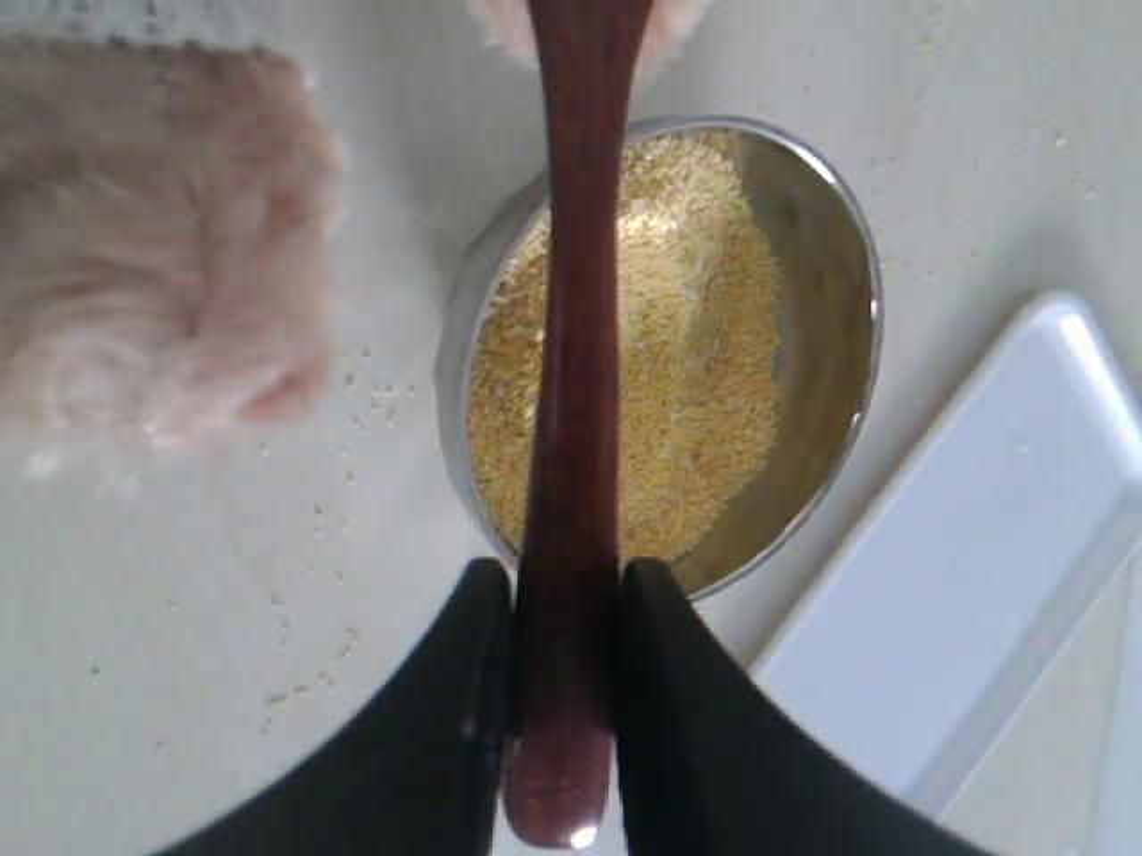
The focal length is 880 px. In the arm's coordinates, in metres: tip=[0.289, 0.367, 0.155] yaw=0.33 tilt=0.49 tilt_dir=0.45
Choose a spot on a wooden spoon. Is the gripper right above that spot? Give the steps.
Wooden spoon: at (589, 40)
Where the gripper would land: (301, 355)
Error right in the image ≈ 0.005 m
Error up in the image ≈ 0.074 m
Image right, in the arm's axes = (cos(yaw), sin(yaw)) = (cos(0.33), sin(0.33)) = (0.946, 0.324)
Image up, in the arm's axes = (-sin(yaw), cos(yaw)) = (-0.324, 0.946)
Move = error right × image right + error up × image up = 0.005 × (0.946, 0.324) + 0.074 × (-0.324, 0.946) = (-0.019, 0.072) m
New position = tip + move = (0.289, 0.367) + (-0.019, 0.072) = (0.270, 0.439) m
Length of the move = √((-0.019)² + 0.072²) = 0.074 m
Lined up (within 0.02 m)? 0.074 ≥ 0.02, so no
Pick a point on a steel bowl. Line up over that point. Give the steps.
Steel bowl: at (803, 204)
Where the gripper would land: (301, 355)
Error right in the image ≈ 0.129 m
Error up in the image ≈ 0.044 m
Image right, in the arm's axes = (cos(yaw), sin(yaw)) = (cos(0.33), sin(0.33)) = (0.946, 0.324)
Image up, in the arm's axes = (-sin(yaw), cos(yaw)) = (-0.324, 0.946)
Move = error right × image right + error up × image up = 0.129 × (0.946, 0.324) + 0.044 × (-0.324, 0.946) = (0.108, 0.083) m
New position = tip + move = (0.289, 0.367) + (0.108, 0.083) = (0.397, 0.450) m
Length of the move = √(0.108² + 0.083²) = 0.136 m
Lined up to begin with (within 0.02 m)? 0.136 ≥ 0.02, so no
